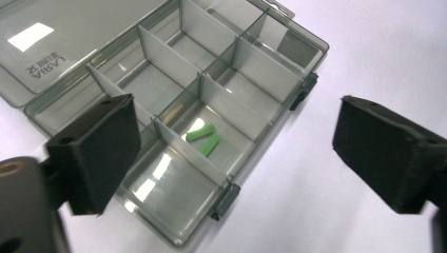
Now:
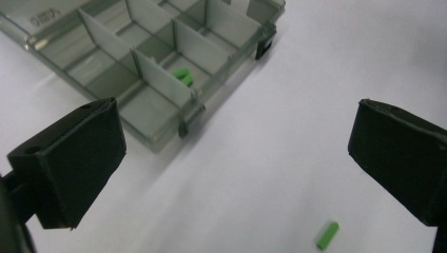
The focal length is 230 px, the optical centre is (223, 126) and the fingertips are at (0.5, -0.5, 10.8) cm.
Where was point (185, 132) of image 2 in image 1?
[217, 218]
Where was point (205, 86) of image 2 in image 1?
[241, 167]
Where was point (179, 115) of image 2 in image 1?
[213, 207]
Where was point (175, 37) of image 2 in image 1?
[200, 86]
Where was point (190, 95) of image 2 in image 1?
[225, 183]
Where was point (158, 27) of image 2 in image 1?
[186, 81]
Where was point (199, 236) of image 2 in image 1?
out of view
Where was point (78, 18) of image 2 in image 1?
[86, 71]
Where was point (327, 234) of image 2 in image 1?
out of view
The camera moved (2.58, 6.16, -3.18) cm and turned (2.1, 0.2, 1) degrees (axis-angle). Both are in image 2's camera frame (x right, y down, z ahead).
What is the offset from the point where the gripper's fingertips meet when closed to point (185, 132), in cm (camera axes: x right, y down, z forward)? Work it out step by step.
In image 1: (217, 218)
Lens distortion: small
Corrected for the turn = (217, 218) rotated by (-2.1, -0.2, -1) degrees = (218, 228)
Disparity in y = 228 − 132 = 96 px
Pixels from centre = 228 − 126 = 102 px
Depth = (focal length × move down − pixels from centre × move ahead) / disparity = (230 × 6.16 − 102 × (-3.18)) / 96 = (1416.8 − (-324.36)) / 96 = 1741.16 / 96 = 18.1 cm
Right of the camera = (x − centre x) × depth / focal length = (185 − 223) × 18.1 / 230 = -3.0 cm
Down from the camera = (y − centre y) × depth / focal length = (132 − 126) × 18.1 / 230 = 0.5 cm
From the fingertips = (right, down, depth) − fingertips = (-3.0, 0.5, 18.1) − (0.5, -0.5, 10.8) = (-3.5, 1.0, 7.3) cm
Between the fingers? no
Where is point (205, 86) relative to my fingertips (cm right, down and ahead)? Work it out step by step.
In image 1: (241, 167)
Lens distortion: small
Corrected for the turn = (241, 167) rotated by (-2.1, -0.2, -1) degrees = (241, 175)
Disparity in y = 175 − 86 = 89 px
Pixels from centre = 175 − 126 = 49 px
Depth = (focal length × move down − pixels from centre × move ahead) / disparity = (230 × 6.16 − 49 × (-3.18)) / 89 = (1416.8 − (-155.82)) / 89 = 1572.62 / 89 = 17.7 cm
Right of the camera = (x − centre x) × depth / focal length = (205 − 223) × 17.7 / 230 = -1.4 cm
Down from the camera = (y − centre y) × depth / focal length = (86 − 126) × 17.7 / 230 = -3.1 cm
From the fingertips = (right, down, depth) − fingertips = (-1.4, -3.1, 17.7) − (0.5, -0.5, 10.8) = (-1.9, -2.6, 6.9) cm
Between the fingers? no
